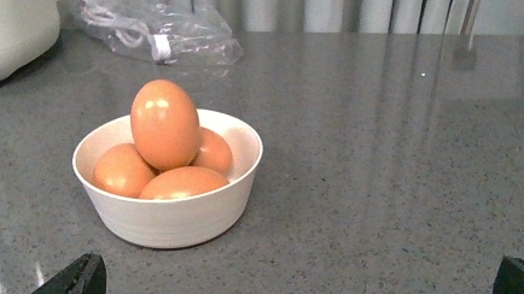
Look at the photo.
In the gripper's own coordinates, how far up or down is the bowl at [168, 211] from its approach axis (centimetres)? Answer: Down by 8.6 centimetres
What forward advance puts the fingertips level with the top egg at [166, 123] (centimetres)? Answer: 18.6 centimetres
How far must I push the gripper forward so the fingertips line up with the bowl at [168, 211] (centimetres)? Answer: 13.9 centimetres
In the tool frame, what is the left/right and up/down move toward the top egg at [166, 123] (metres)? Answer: Left by 0.061 metres, down by 0.055 metres
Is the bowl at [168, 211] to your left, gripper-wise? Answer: Yes
